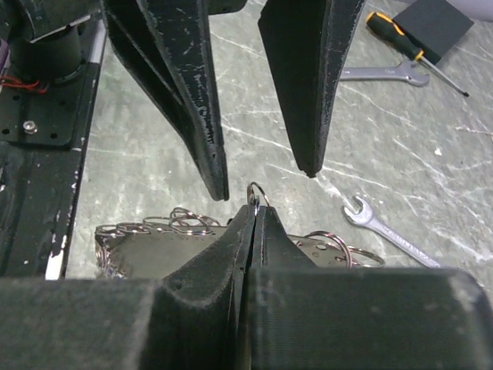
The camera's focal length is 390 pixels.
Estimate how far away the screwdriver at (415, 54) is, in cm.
61.5
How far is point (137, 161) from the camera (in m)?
0.39
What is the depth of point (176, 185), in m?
0.39
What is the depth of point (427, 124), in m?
0.55
